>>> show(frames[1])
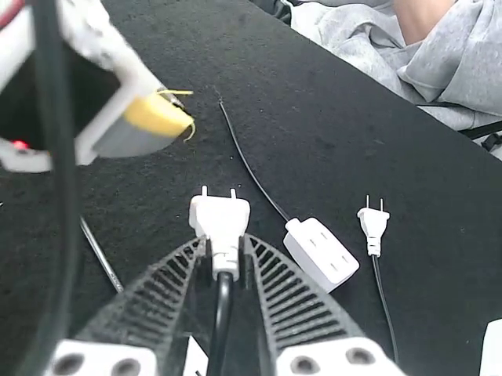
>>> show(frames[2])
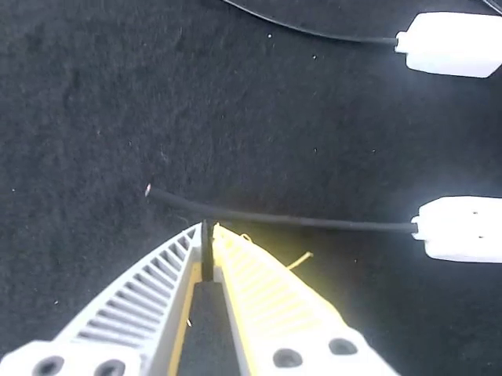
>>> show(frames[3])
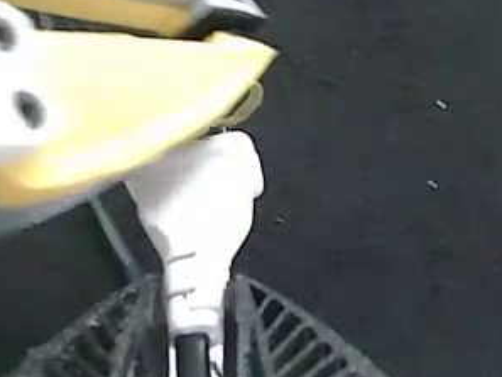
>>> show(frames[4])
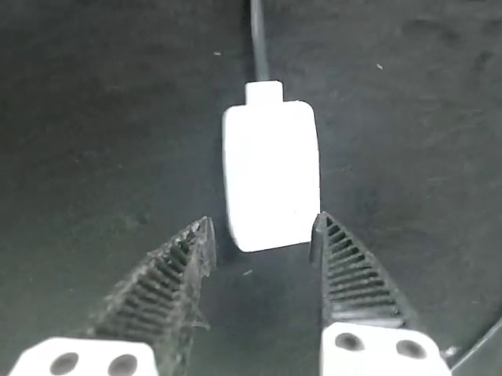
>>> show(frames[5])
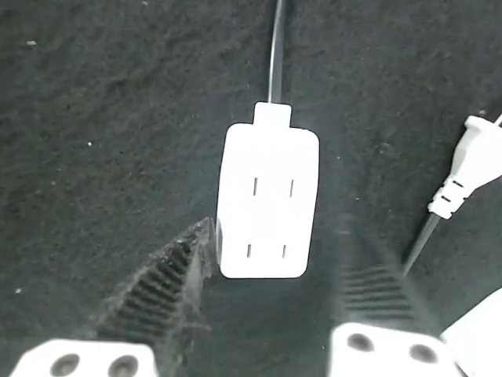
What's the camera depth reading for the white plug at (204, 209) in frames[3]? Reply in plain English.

I'd say 5.0 in.

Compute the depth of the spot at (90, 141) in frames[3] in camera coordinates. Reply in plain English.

Estimated at 4.1 in.

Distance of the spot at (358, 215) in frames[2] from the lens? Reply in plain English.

Estimated at 7.3 in.

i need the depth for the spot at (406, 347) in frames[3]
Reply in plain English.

I'd say 9.6 in.

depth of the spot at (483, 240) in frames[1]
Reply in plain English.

Around 12.6 in.

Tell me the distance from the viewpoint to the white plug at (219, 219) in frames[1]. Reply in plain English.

I'd estimate 5.3 in.

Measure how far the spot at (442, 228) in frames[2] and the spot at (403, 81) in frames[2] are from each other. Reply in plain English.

Close to 3.5 in.

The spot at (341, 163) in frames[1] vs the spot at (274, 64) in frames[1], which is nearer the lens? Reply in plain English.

The spot at (341, 163) in frames[1] is closer.

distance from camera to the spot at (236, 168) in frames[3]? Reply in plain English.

It's 5.2 in away.

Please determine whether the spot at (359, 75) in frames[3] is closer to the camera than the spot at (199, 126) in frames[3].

No.

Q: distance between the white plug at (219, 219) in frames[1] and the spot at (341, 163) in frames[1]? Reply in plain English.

Roughly 8.5 in.

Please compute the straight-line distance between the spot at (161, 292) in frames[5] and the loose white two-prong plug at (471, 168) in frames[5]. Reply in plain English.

It comes to 4.7 in.

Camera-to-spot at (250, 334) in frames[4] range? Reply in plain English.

Roughly 6.1 in from the viewpoint.

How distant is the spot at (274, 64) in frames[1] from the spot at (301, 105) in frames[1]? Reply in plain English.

Roughly 2.4 in.

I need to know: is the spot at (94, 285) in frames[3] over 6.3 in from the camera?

Yes.

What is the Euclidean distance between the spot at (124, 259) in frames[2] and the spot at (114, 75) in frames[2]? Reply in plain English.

Best guess: 4.1 in.

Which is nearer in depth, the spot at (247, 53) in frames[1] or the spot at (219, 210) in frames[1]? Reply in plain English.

The nearer one is the spot at (219, 210) in frames[1].

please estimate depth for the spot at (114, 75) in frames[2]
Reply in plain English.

It's about 8.1 in away.

